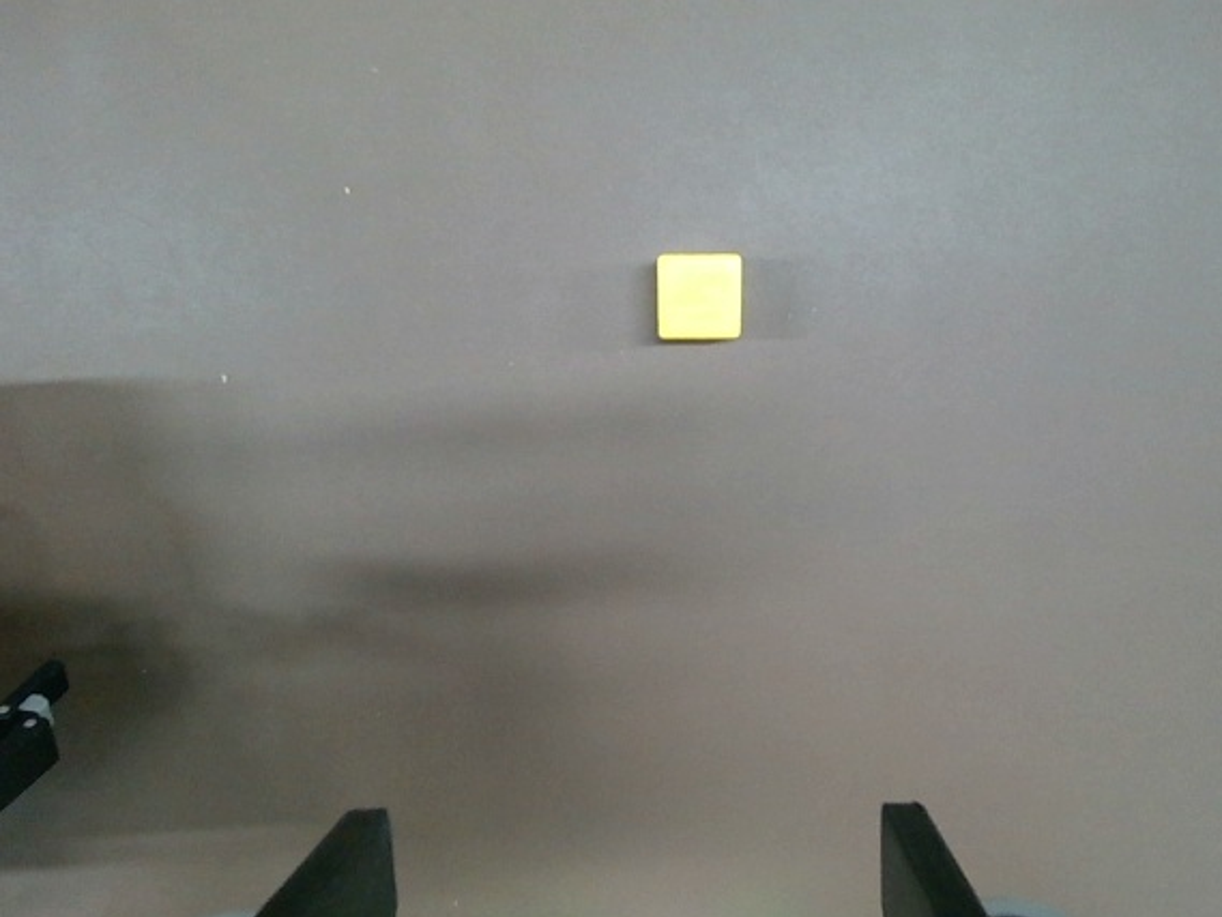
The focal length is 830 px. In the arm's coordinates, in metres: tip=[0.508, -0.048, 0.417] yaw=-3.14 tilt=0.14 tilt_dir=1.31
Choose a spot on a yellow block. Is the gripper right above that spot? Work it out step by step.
Yellow block: pixel (699, 282)
Going straight down, the gripper lands at: (693, 448)
Error right in the picture ≈ 0.006 m
Error up in the picture ≈ 0.110 m
Picture right, in the arm's axes = (cos(yaw), sin(yaw)) = (cos(-3.14), sin(-3.14)) = (-1.000, -0.002)
Picture up, in the arm's axes = (-sin(yaw), cos(yaw)) = (0.002, -1.000)
Move = error right × picture right + error up × picture up = 0.006 × (-1.000, -0.002) + 0.110 × (0.002, -1.000) = (-0.006, -0.110) m
Target = tip + move = (0.508, -0.048) + (-0.006, -0.110) = (0.502, -0.158) m
Distance to move = √((-0.006)² + (-0.110)²) = 0.110 m
Lined up (within 0.02 m)? 0.110 ≥ 0.02, so no
